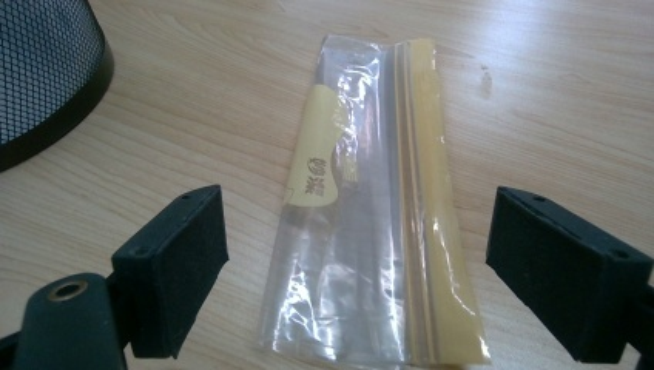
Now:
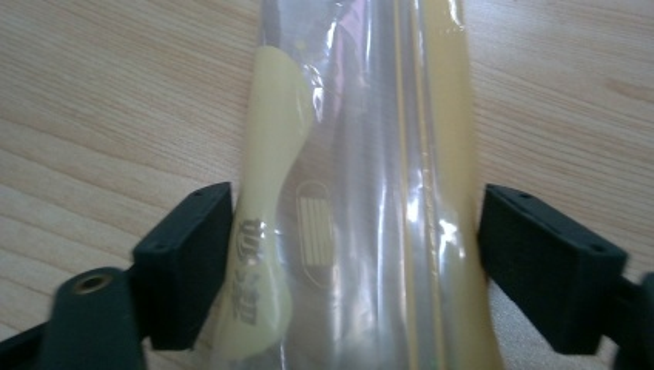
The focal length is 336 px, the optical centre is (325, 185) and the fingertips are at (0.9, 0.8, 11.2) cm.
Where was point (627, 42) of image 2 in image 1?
[524, 90]
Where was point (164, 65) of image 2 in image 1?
[256, 91]
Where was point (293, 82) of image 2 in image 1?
[330, 101]
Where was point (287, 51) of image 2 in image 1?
[331, 87]
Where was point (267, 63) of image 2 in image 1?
[316, 91]
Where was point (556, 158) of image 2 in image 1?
[492, 150]
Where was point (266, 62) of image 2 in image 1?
[315, 90]
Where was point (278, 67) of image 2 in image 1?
[322, 93]
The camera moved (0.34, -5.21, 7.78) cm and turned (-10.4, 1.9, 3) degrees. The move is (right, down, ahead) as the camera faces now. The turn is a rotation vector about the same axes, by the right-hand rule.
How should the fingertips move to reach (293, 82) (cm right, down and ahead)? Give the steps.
In image 1: (330, 101)
Lens distortion: small
Without the rotation = (330, 101) rotated by (10.4, -1.9, -3) degrees = (312, 32)
Parallax in y = 32 − 82 = -50 px
Pixels from centre = 32 − 185 = -153 px
Depth = (focal length × move down − pixels from centre × move ahead) ÷ parallax = (336 × (-5.21) − (-153) × 7.78) ÷ (-50) = (-1750.56 − (-1190.34)) ÷ (-50) = -560.22 ÷ (-50) = 11.2 cm
Right of the camera = (x − centre x) × depth ÷ focal length = (293 − 325) × 11.2 ÷ 336 = -1.1 cm
Down from the camera = (y − centre y) × depth ÷ focal length = (82 − 185) × 11.2 ÷ 336 = -3.4 cm
From the fingertips = (right, down, depth) − fingertips = (-1.1, -3.4, 11.2) − (0.9, 0.8, 11.2) = (-2.0, -4.2, 0.0) cm
Between the fingers? no
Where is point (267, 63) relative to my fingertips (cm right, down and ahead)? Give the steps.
In image 1: (316, 91)
Lens distortion: small
Without the rotation = (316, 91) rotated by (10.4, -1.9, -3) degrees = (297, 22)
Parallax in y = 22 − 63 = -41 px
Pixels from centre = 22 − 185 = -163 px
Depth = (focal length × move down − pixels from centre × move ahead) ÷ parallax = (336 × (-5.21) − (-163) × 7.78) ÷ (-41) = (-1750.56 − (-1268.14)) ÷ (-41) = -482.42 ÷ (-41) = 11.8 cm
Right of the camera = (x − centre x) × depth ÷ focal length = (267 − 325) × 11.8 ÷ 336 = -2.0 cm
Down from the camera = (y − centre y) × depth ÷ focal length = (63 − 185) × 11.8 ÷ 336 = -4.3 cm
From the fingertips = (right, down, depth) − fingertips = (-2.0, -4.3, 11.8) − (0.9, 0.8, 11.2) = (-2.9, -5.1, 0.6) cm
Between the fingers? no
